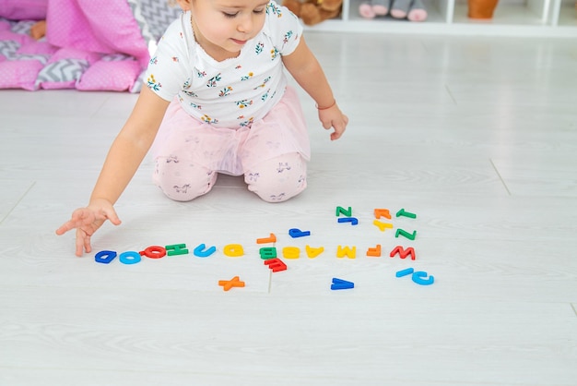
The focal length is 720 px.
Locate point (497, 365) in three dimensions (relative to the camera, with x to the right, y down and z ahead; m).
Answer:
(0.25, 0.20, 0.85)

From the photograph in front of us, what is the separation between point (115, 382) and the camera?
82cm

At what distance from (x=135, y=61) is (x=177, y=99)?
0.64 m

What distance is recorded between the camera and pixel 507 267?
1.06m

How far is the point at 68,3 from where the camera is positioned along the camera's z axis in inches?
78.5

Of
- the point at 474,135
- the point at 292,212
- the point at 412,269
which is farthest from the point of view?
the point at 474,135

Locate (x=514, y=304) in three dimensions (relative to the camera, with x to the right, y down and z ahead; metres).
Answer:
(0.31, 0.15, 0.97)

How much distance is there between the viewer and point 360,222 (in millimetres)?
1201

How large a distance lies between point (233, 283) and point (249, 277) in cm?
3

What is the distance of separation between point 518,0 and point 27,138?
2167mm

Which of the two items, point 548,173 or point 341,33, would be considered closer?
point 548,173

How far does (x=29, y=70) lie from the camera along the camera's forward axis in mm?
1865

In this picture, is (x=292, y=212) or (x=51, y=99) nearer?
(x=292, y=212)

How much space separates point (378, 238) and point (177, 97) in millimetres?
484

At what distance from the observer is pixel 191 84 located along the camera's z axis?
1180mm

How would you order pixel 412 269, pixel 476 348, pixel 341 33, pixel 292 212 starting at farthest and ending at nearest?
pixel 341 33 → pixel 292 212 → pixel 412 269 → pixel 476 348

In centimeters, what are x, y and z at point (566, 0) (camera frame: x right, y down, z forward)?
(112, -77, 289)

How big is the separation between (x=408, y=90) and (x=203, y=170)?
834mm

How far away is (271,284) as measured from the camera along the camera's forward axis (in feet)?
3.34

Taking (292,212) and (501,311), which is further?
(292,212)

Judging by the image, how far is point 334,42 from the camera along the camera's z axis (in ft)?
7.98

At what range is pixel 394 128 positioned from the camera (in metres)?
1.63

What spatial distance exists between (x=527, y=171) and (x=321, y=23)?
53.3 inches
